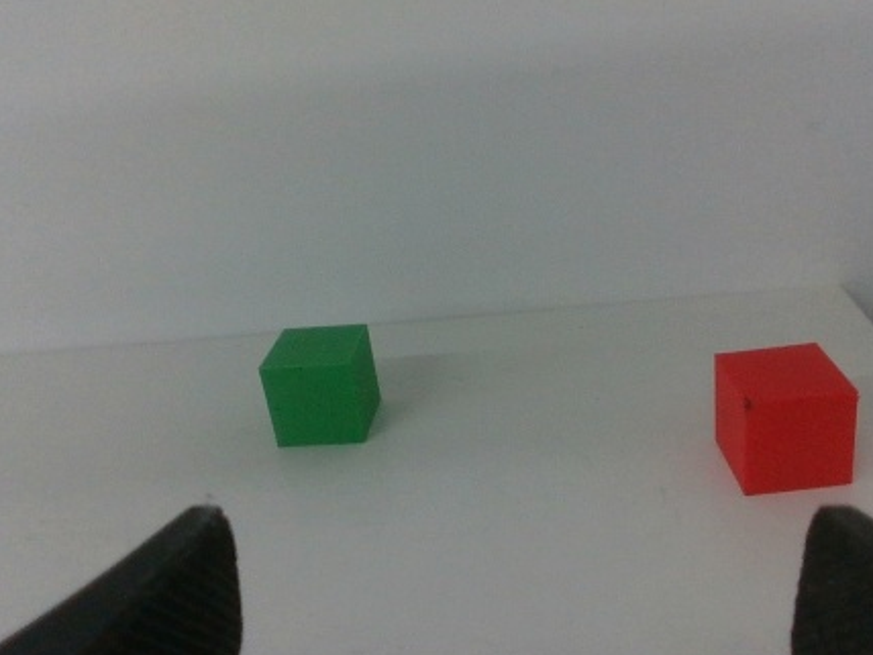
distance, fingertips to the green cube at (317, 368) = 39.0 cm
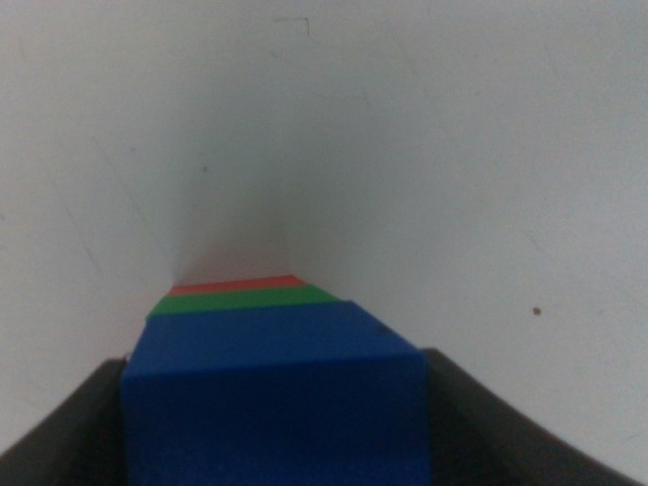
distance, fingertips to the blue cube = 0.8 cm
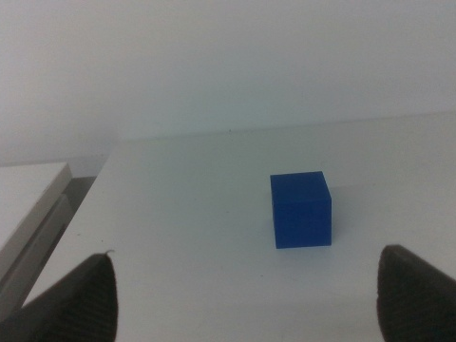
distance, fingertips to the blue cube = 27.1 cm
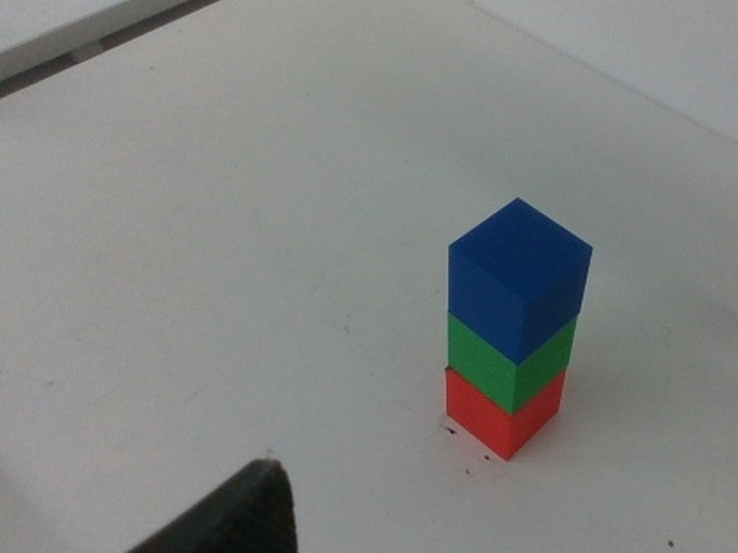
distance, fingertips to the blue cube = 26.7 cm
